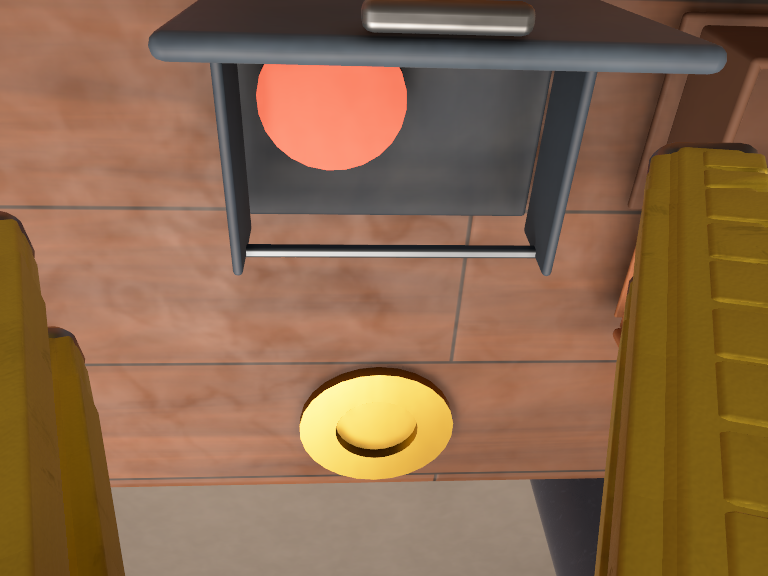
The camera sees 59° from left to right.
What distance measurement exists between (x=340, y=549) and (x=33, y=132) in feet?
6.34

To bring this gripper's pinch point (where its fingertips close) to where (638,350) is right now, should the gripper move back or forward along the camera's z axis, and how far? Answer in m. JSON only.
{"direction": "back", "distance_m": 0.059}

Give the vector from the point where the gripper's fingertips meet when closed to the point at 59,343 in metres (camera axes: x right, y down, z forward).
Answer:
(-0.062, 0.017, 0.000)

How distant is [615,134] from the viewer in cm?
37.2

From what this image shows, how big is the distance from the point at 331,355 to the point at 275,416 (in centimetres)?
7.2

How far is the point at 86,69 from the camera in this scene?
1.100 ft

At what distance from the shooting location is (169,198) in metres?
0.38

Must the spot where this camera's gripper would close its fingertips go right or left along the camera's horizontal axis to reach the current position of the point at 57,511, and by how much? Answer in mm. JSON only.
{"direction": "left", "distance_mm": 33}

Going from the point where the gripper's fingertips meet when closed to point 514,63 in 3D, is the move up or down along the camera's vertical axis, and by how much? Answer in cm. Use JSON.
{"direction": "up", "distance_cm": 5.4}

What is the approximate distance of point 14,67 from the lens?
1.092ft

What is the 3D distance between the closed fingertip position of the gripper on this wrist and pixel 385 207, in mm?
240

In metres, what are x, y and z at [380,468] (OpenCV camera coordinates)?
(-0.003, 0.138, 0.518)

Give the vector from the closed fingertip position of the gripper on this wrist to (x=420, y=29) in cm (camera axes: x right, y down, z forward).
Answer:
(1.8, -6.1, 2.6)

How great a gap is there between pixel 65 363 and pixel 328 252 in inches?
8.34

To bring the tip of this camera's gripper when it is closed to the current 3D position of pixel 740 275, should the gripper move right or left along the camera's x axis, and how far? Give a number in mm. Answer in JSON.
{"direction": "right", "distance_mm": 59}

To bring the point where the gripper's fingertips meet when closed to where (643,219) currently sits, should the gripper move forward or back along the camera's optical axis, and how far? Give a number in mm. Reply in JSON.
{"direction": "back", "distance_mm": 34}

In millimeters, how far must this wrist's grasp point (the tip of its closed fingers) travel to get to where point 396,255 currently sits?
204

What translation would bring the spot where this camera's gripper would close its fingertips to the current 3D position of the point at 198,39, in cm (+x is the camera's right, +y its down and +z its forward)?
(-3.9, -5.8, 2.5)

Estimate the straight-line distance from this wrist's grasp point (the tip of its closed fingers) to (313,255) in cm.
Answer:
20.3

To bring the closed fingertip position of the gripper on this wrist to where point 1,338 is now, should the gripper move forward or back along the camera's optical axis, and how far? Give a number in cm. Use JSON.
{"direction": "back", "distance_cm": 4.6}
